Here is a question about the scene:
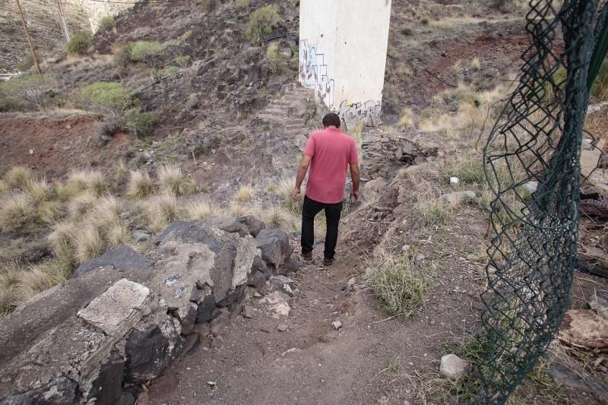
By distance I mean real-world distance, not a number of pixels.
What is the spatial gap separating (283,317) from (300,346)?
393 mm

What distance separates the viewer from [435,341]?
89.3 inches

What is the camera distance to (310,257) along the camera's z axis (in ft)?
14.0

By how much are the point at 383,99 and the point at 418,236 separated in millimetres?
11883

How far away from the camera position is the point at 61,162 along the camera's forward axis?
39.8 ft

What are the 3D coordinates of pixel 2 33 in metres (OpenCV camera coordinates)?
(-27.04, -15.14, 28.77)

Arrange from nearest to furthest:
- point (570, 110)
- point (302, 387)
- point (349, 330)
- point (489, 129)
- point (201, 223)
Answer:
point (570, 110), point (302, 387), point (349, 330), point (201, 223), point (489, 129)

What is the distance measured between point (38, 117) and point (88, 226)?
444 inches

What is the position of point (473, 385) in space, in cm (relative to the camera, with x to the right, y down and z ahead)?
(100, 107, 188)

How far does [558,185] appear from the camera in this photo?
180cm

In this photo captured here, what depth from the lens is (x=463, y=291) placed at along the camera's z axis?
8.76ft

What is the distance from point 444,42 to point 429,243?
18300 mm

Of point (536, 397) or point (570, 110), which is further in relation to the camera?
point (536, 397)

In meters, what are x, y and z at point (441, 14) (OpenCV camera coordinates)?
(9.41, -12.86, 21.88)

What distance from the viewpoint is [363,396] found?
2.02 m

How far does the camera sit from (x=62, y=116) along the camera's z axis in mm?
13930

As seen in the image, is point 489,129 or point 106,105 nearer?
point 489,129

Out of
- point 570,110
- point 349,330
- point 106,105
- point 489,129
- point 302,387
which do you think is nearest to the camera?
point 570,110

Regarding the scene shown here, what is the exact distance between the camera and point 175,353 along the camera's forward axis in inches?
89.5

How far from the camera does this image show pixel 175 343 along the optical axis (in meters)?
2.26

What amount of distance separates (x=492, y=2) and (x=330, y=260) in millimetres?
26339

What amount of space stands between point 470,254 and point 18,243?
8.19 m

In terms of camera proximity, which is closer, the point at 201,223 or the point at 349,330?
the point at 349,330
